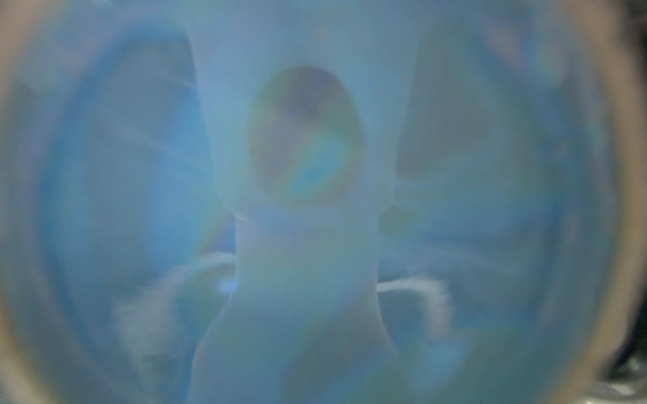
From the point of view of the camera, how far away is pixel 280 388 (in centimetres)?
6.7

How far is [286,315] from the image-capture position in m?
0.096

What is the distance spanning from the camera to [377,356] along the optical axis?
100 millimetres

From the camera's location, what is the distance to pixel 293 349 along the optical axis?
0.094 metres

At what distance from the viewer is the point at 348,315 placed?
0.325 feet

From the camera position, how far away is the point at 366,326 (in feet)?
0.329
